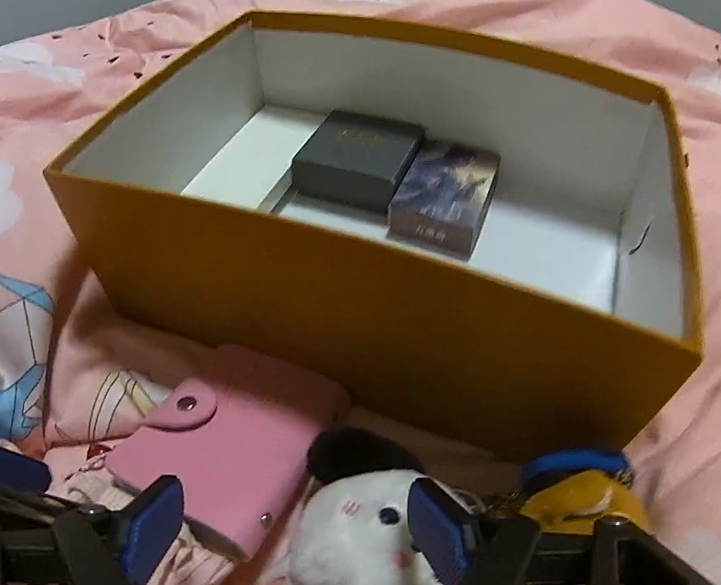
[request] Can you tell how far the purple box seen at (x=439, y=196) is from the camera?
(A) 712 mm
(B) 160 mm
(C) 337 mm
(D) 76 mm
[reply] (C) 337 mm
[request] Are the camera and the open orange box seen at (x=377, y=309) separated by more than 300 mm?
(A) Yes
(B) No
[reply] (B) No
[request] Who's closer to the camera, the pink snap wallet seen at (x=221, y=458) or the dark grey box seen at (x=355, y=162)?
(A) the pink snap wallet
(B) the dark grey box
[reply] (A) the pink snap wallet
[request] For this image, is the camera closer to the white plush seen at (x=355, y=534) or not, when compared with the spot at pixel (x=276, y=211)?
(A) Yes
(B) No
[reply] (A) Yes
[request] Would you say the spot at pixel (x=89, y=287) sits under 150 mm away from the camera?
(A) Yes
(B) No
[reply] (B) No
[request] Tell me the distance between the camera and the blue cap seen at (x=574, y=462).
(A) 343 mm
(B) 664 mm
(C) 178 mm
[reply] (C) 178 mm
